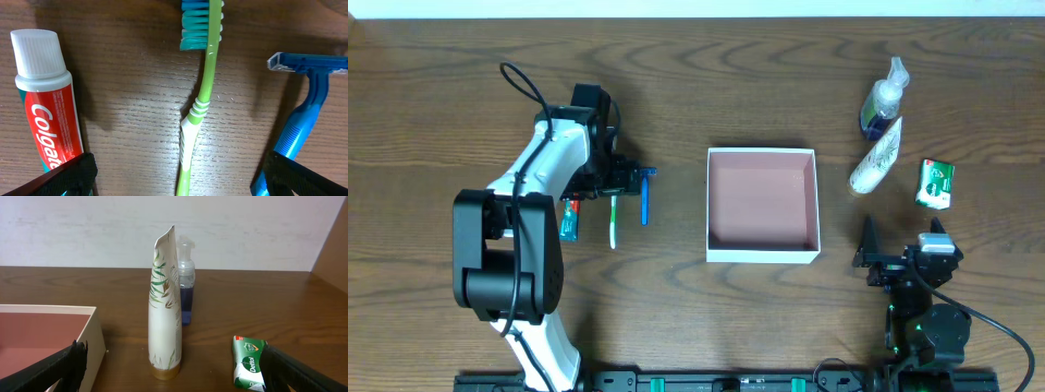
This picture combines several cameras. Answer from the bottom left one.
The real width of the white tube at (164, 305) is roughly 3.8 cm.
